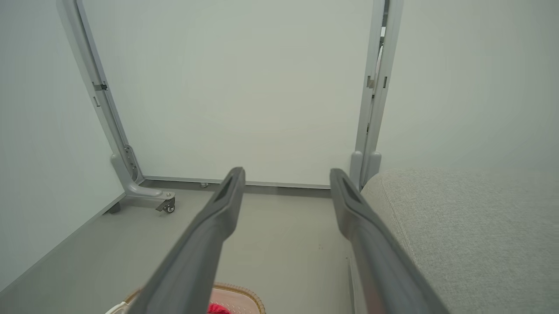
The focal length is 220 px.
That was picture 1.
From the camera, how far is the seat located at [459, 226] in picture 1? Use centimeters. Around 29.8 cm.
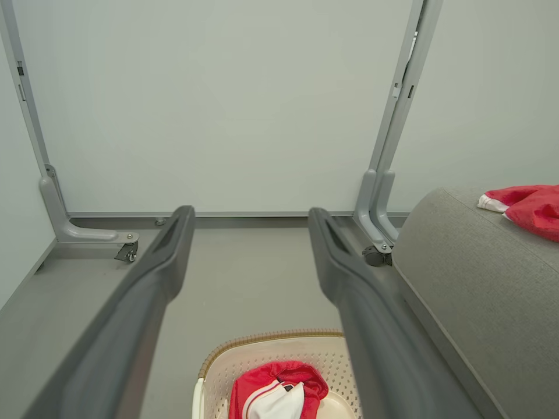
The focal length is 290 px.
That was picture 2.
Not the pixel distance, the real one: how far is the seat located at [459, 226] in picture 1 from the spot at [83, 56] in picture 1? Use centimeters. Around 108.8 cm.
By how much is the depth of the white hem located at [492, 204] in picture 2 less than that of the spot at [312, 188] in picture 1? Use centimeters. 34.3 cm.
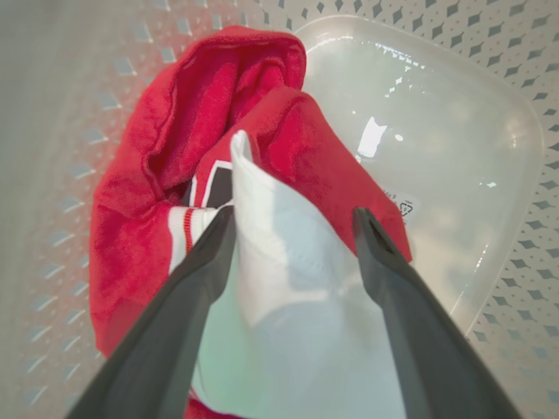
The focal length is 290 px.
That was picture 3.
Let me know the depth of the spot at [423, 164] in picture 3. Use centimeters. Around 18.7 cm.
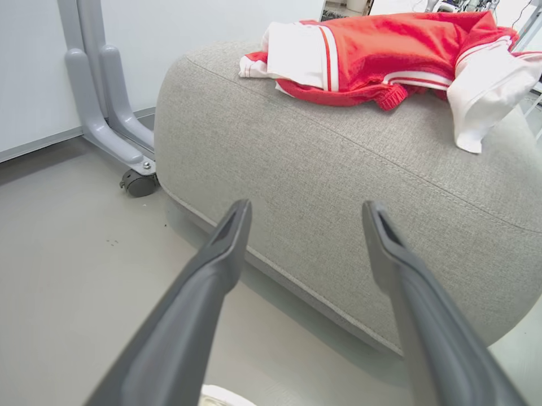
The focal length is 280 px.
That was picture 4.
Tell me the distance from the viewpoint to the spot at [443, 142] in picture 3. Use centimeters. Around 18.4 cm.
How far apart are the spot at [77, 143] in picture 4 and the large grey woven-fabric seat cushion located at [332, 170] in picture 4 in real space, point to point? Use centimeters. Around 67.1 cm.
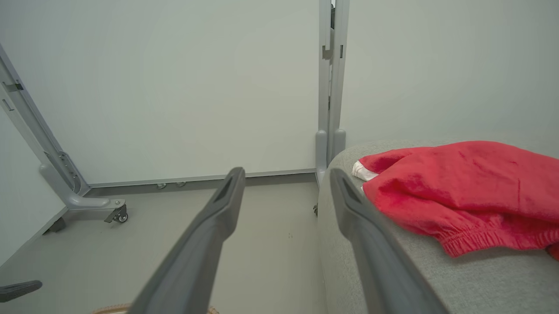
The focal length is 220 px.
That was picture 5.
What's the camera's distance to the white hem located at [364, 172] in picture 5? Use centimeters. Around 33.0 cm.
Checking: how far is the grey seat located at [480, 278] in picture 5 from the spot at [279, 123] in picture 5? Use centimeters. Around 62.3 cm.
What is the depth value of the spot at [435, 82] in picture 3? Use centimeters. Around 17.8 cm.
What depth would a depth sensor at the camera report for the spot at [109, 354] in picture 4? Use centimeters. Around 39.8 cm.
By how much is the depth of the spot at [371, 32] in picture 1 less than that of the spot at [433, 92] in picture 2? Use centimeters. 22.7 cm.
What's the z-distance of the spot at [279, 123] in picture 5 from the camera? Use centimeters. Around 73.7 cm.
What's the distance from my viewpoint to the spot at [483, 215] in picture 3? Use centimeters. Around 18.8 cm.
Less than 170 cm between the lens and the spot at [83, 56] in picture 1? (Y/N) Y.
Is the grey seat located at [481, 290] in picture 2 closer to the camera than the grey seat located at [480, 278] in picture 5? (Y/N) N.
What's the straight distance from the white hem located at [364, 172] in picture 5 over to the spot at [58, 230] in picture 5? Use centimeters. Around 107.3 cm.
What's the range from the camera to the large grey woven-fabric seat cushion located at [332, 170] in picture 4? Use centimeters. Around 28.6 cm.
